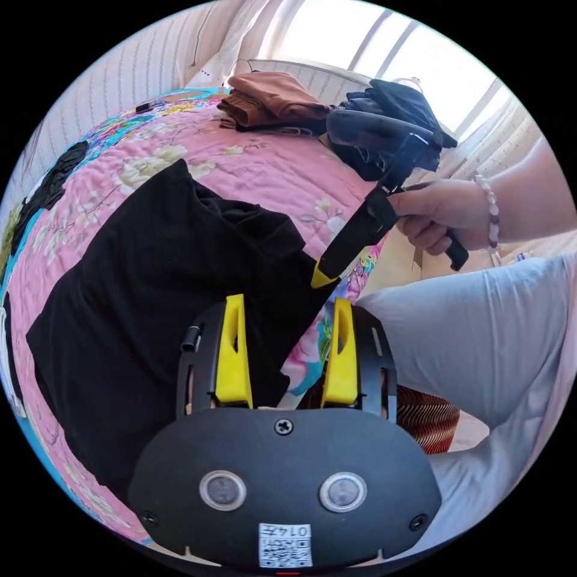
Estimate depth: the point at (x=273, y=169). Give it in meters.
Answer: Close to 0.30 m.
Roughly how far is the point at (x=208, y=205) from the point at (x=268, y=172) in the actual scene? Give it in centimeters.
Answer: Roughly 15 cm.
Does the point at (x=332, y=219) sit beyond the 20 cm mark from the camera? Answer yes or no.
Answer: yes
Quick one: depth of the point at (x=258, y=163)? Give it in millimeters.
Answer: Approximately 293 mm.
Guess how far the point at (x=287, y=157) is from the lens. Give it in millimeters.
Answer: Somewhere near 326 mm.
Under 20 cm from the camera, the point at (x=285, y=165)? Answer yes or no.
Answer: no
